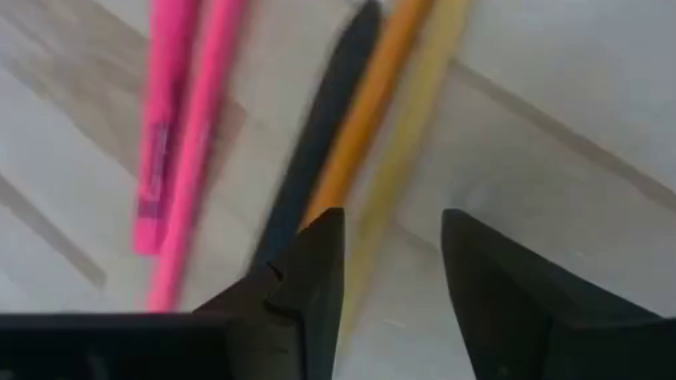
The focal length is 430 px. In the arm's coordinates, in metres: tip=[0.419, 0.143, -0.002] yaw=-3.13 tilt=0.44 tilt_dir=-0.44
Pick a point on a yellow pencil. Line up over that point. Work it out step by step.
Yellow pencil: pixel (426, 95)
Spot straight below the gripper: (404, 213)
Gap right in the image ≈ 0.004 m
Gap up in the image ≈ 0.032 m
Image right, in the arm's axes = (cos(yaw), sin(yaw)) = (cos(-3.13), sin(-3.13)) = (-1.000, -0.012)
Image up, in the arm's axes = (-sin(yaw), cos(yaw)) = (0.012, -1.000)
Move = gap right × image right + gap up × image up = 0.004 × (-1.000, -0.012) + 0.032 × (0.012, -1.000) = (-0.004, -0.032) m
Goal = tip + move = (0.419, 0.143) + (-0.004, -0.032) = (0.415, 0.111) m
Length of the move = √((-0.004)² + (-0.032)²) = 0.032 m
Lined up before moving (within 0.02 m)? 0.032 ≥ 0.02, so no
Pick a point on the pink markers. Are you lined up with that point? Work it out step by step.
Pink markers: pixel (168, 55)
Spot straight below the gripper: (404, 213)
Gap right in the image ≈ -0.075 m
Gap up in the image ≈ 0.043 m
Image right, in the arm's axes = (cos(yaw), sin(yaw)) = (cos(-3.13), sin(-3.13)) = (-1.000, -0.012)
Image up, in the arm's axes = (-sin(yaw), cos(yaw)) = (0.012, -1.000)
Move = gap right × image right + gap up × image up = -0.075 × (-1.000, -0.012) + 0.043 × (0.012, -1.000) = (0.076, -0.042) m
Goal = tip + move = (0.419, 0.143) + (0.076, -0.042) = (0.495, 0.101) m
Length of the move = √(0.076² + (-0.042)²) = 0.087 m
Lined up (within 0.02 m)? 0.087 ≥ 0.02, so no
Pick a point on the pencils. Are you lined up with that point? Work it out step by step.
Pencils: pixel (391, 55)
Spot straight below the gripper: (404, 213)
Gap right in the image ≈ -0.004 m
Gap up in the image ≈ 0.042 m
Image right, in the arm's axes = (cos(yaw), sin(yaw)) = (cos(-3.13), sin(-3.13)) = (-1.000, -0.012)
Image up, in the arm's axes = (-sin(yaw), cos(yaw)) = (0.012, -1.000)
Move = gap right × image right + gap up × image up = -0.004 × (-1.000, -0.012) + 0.042 × (0.012, -1.000) = (0.005, -0.042) m
Goal = tip + move = (0.419, 0.143) + (0.005, -0.042) = (0.424, 0.101) m
Length of the move = √(0.005² + (-0.042)²) = 0.042 m
Lined up (within 0.02 m)? 0.042 ≥ 0.02, so no
